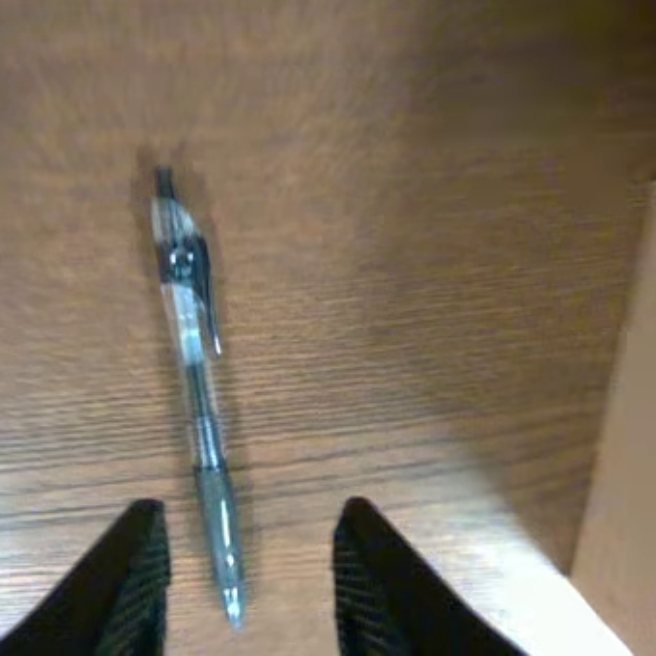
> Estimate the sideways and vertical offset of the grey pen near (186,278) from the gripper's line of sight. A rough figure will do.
20 mm to the left, then 2 mm up.
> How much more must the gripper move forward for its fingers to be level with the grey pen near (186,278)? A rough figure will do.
94 mm.
